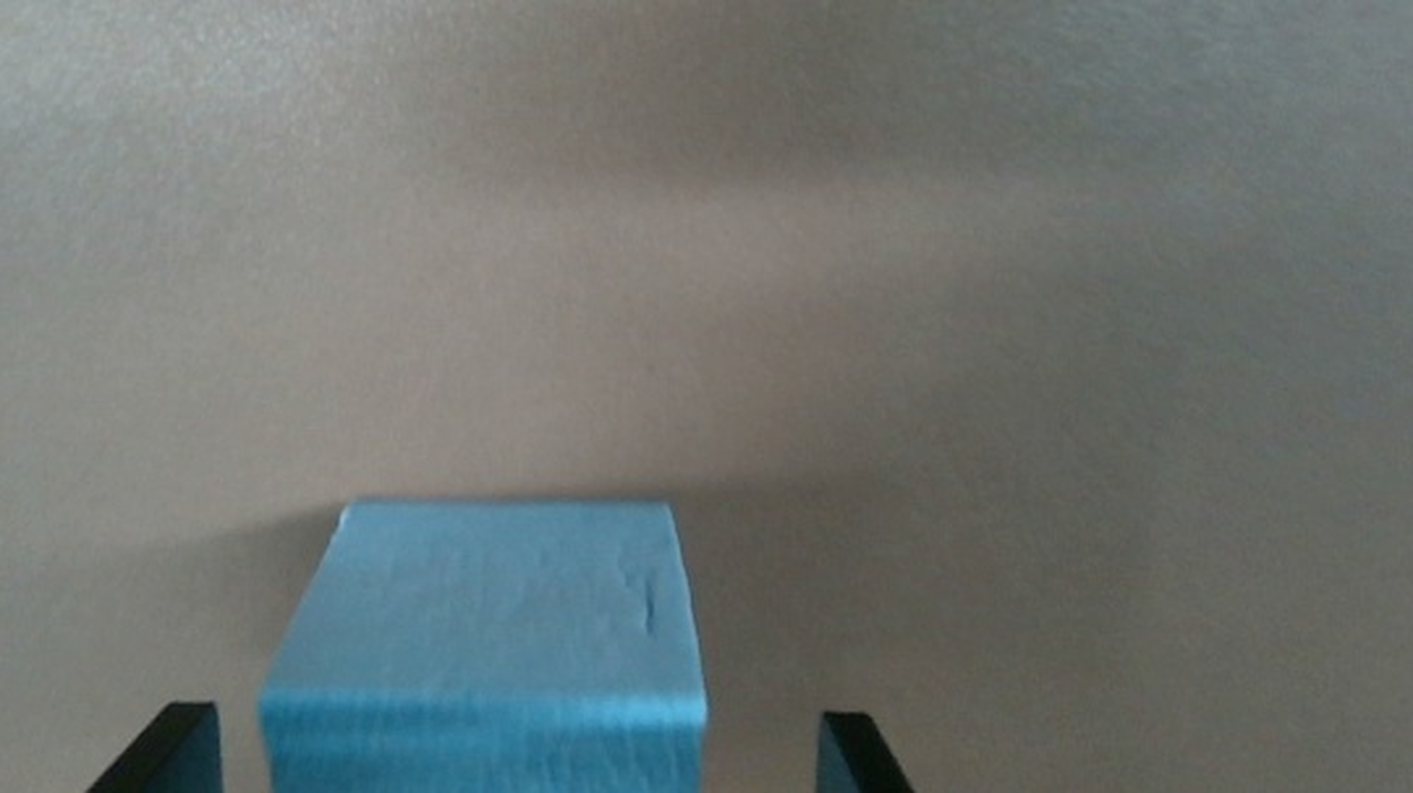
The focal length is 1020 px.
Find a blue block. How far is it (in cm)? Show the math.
Position in the image: (485, 715)
Edges: (270, 753), (699, 753)
Span in pixels = 699 - 270 = 429 px
Physical span ≈ 5.3 cm
Depth = focal length × physical span / span in pixels = 1020 × 5.3 / 429 = 12.6 cm
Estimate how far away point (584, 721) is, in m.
0.124
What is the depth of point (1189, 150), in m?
0.160
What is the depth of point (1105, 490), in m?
0.177
